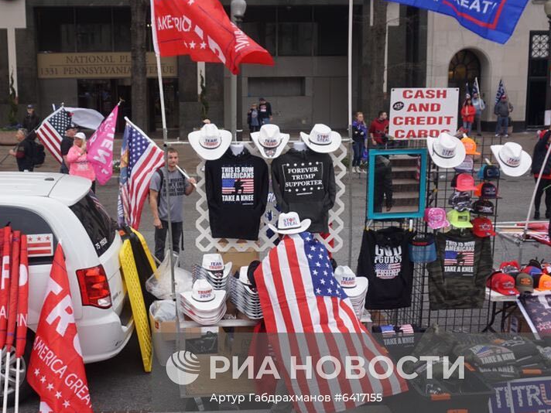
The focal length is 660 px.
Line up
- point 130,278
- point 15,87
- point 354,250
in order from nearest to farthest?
point 130,278 < point 354,250 < point 15,87

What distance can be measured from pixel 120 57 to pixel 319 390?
27.3 metres

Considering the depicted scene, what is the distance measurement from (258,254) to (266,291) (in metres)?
1.59

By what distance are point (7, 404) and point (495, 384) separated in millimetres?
3566

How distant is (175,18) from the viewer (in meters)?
5.58

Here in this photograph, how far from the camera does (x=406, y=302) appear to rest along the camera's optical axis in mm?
6097

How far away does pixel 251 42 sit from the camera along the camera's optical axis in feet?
19.0

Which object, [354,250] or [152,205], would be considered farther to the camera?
[354,250]

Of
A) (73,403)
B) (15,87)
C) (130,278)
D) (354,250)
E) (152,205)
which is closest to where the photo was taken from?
(73,403)

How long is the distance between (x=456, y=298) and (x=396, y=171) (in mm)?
1294

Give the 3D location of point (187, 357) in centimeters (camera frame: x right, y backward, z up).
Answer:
(-69, -517, -118)

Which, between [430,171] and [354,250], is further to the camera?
[354,250]

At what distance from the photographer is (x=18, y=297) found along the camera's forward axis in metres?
4.76

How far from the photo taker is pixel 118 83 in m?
30.3

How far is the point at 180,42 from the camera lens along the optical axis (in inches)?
222

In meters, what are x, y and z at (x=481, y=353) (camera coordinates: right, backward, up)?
(1.47, -5.02, -1.06)

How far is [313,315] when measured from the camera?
4.74 meters

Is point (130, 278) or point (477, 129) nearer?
point (130, 278)

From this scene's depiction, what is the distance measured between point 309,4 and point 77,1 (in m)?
9.86

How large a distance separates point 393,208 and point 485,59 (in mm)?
25936

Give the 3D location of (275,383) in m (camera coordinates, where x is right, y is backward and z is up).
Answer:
(-0.01, -5.05, -1.33)

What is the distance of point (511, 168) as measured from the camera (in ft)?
19.4

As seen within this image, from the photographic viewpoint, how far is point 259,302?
5.11 m
